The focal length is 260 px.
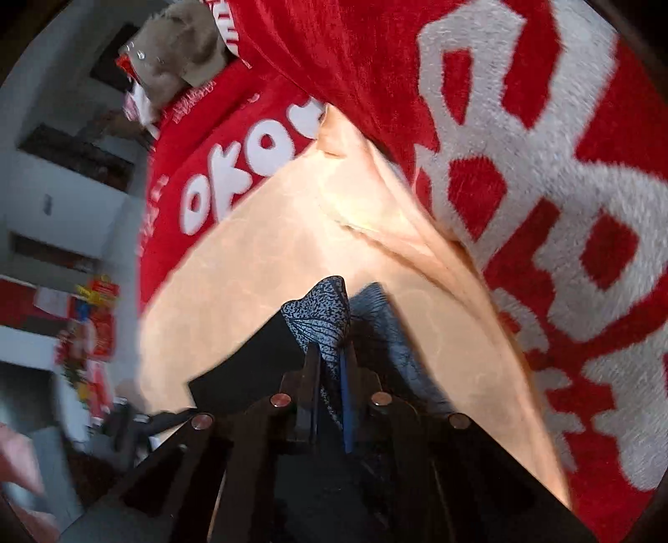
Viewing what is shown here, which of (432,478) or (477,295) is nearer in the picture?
(432,478)

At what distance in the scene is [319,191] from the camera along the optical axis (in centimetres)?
24.7

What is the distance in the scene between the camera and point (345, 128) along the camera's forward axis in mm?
228

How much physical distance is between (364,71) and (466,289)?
0.506ft

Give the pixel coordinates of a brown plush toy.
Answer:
(184, 50)

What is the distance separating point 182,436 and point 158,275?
357 millimetres

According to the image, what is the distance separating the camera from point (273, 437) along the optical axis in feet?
0.22

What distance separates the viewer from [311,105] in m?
0.30

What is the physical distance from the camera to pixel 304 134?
0.951 feet

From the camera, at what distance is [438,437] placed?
0.207 feet

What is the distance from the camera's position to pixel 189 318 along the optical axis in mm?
281

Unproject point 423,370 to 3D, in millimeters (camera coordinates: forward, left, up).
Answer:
(162, -67, -57)

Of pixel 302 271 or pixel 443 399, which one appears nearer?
pixel 443 399

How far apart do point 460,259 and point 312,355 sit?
0.12 meters

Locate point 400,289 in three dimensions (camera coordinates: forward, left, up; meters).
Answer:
(0.191, -0.057, -0.001)

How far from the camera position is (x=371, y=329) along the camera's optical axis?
178 millimetres

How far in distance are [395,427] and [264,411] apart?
0.04 meters

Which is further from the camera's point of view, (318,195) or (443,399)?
(318,195)
